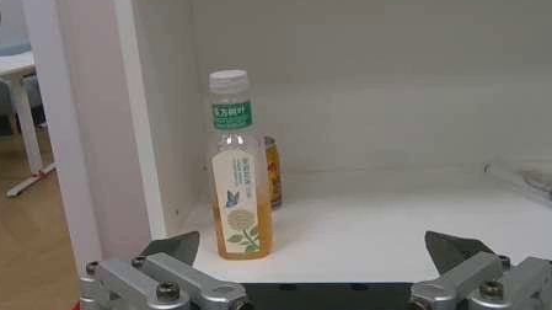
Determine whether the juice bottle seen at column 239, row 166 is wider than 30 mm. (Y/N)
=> Y
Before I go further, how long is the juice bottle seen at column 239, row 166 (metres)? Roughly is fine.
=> 0.20
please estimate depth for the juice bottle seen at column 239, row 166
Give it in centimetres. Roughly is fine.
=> 50
